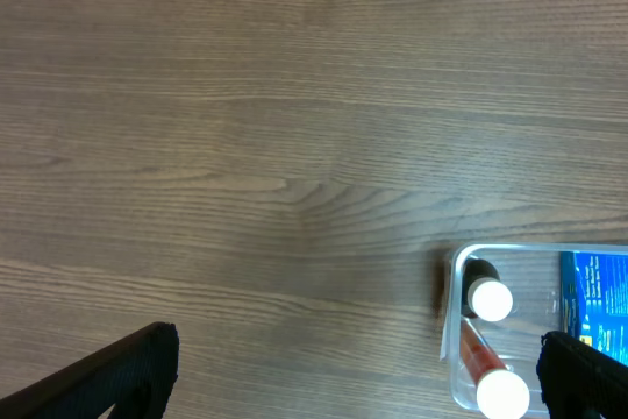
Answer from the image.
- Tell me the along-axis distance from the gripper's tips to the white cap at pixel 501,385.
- approx. 10 cm
